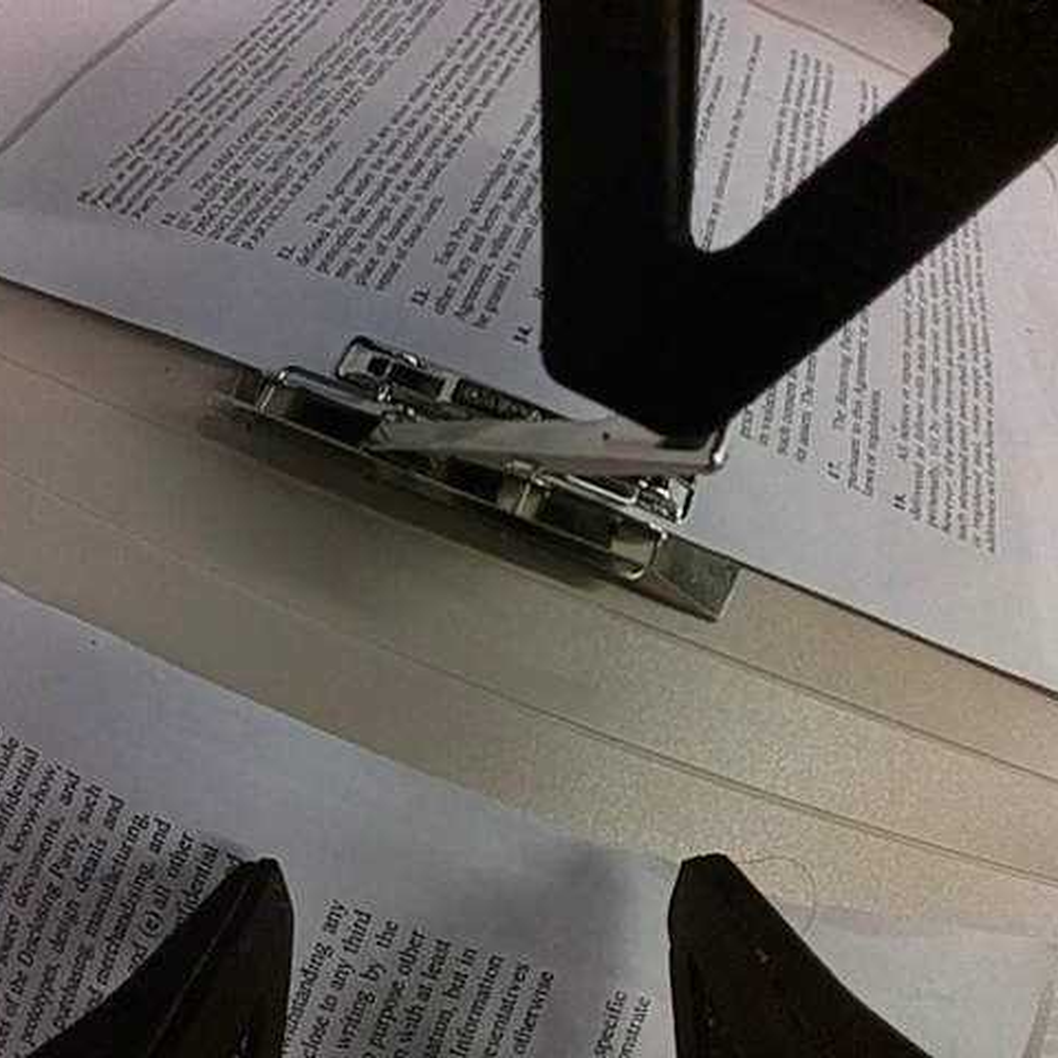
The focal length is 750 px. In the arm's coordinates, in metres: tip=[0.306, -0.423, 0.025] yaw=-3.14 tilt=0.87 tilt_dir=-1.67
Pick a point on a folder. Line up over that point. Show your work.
Folder: pixel (459, 664)
Where the gripper would land: (465, 894)
Error right in the image ≈ -0.002 m
Error up in the image ≈ 0.039 m
Image right, in the arm's axes = (cos(yaw), sin(yaw)) = (cos(-3.14), sin(-3.14)) = (-1.000, -0.002)
Image up, in the arm's axes = (-sin(yaw), cos(yaw)) = (0.002, -1.000)
Move = error right * image right + error up * image up = -0.002 * (-1.000, -0.002) + 0.039 * (0.002, -1.000) = (0.002, -0.039) m
Goal = tip + move = (0.306, -0.423) + (0.002, -0.039) = (0.308, -0.462) m
Length of the move = sqrt(0.002^2 + (-0.039)^2) = 0.039 m
Lined up before moving (within 0.02 m)? 0.039 >= 0.02, so no
